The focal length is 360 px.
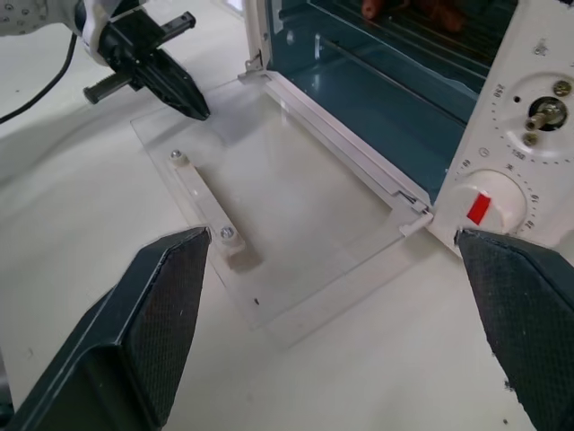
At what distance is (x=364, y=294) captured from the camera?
0.845ft

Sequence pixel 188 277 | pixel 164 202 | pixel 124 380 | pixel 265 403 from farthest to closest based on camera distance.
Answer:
pixel 164 202
pixel 265 403
pixel 188 277
pixel 124 380

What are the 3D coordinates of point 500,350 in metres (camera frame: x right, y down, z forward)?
(0.050, 0.031, 0.080)

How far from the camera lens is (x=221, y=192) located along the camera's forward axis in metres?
0.329

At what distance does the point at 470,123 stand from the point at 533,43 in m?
0.046

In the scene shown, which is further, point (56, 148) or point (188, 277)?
point (56, 148)

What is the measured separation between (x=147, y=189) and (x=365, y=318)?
0.749ft

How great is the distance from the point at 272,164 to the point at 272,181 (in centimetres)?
2.3

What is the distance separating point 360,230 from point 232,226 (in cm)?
10.6

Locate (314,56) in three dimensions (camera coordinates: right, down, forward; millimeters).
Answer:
(36, -178, 394)

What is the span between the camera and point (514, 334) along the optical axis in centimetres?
7.5

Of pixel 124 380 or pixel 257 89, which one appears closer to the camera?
pixel 124 380

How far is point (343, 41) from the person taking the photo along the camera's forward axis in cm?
39.0

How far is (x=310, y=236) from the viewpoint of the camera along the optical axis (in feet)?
0.961

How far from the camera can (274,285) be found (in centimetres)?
26.6

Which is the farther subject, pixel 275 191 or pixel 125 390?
pixel 275 191

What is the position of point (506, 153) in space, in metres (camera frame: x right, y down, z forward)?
(0.111, -0.031, 0.174)

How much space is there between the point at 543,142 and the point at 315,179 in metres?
0.192

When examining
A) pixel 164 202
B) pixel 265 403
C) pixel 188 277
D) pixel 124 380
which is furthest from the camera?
pixel 164 202

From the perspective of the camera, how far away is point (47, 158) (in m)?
0.375

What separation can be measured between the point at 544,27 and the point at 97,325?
180 mm

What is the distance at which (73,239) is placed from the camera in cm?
30.6

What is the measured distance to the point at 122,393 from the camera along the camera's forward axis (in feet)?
0.200
